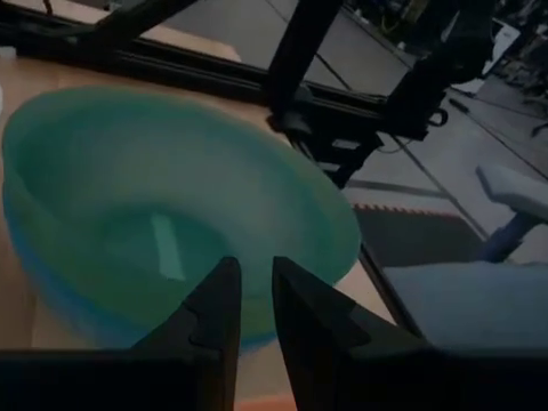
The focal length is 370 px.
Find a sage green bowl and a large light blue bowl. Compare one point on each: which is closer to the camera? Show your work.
Sage green bowl: pixel (166, 195), depth ≈ 25.1 cm
Large light blue bowl: pixel (63, 284), depth ≈ 13.3 cm
Comparison: 13.3 < 25.1
Closer: large light blue bowl
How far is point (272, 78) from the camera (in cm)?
45.9
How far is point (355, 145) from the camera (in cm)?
55.8
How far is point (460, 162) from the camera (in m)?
2.733
